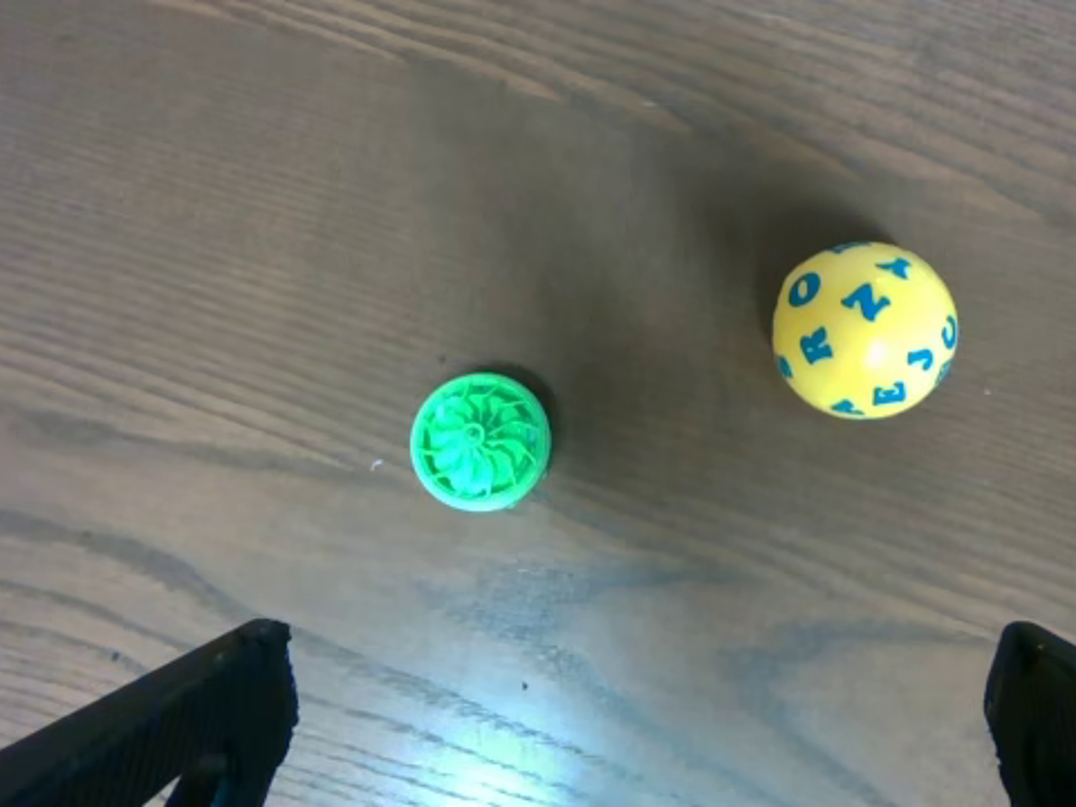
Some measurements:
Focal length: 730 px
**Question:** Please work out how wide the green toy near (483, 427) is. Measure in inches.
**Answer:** 2.0 inches.

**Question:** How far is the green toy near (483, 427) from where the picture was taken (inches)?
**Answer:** 10.6 inches.

